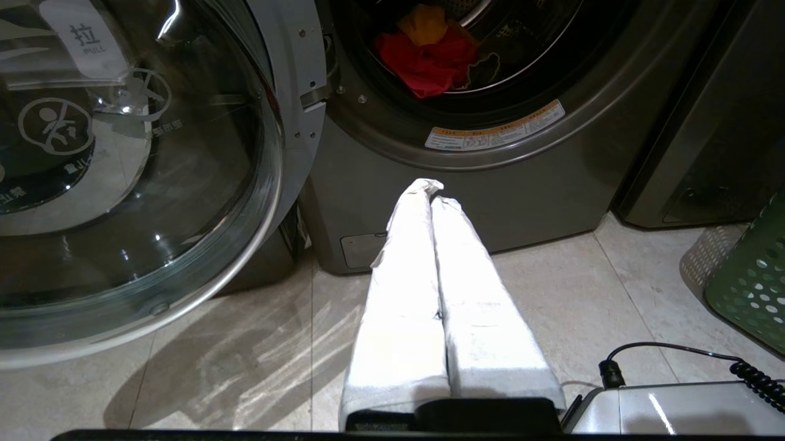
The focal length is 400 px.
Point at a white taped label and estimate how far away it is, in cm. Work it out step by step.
Position in the image: (445, 139)
Endpoints: (425, 146), (565, 114)
Apparent span = sqrt((565 - 425)^2 + (146 - 114)^2) = 144 px
Actual span ≈ 23.5 cm
Depth = focal length * actual span / apparent span = 400 * 23.5 / 144 = 65.3 cm
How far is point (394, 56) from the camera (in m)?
0.694
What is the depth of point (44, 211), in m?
0.379
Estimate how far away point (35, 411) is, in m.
0.745
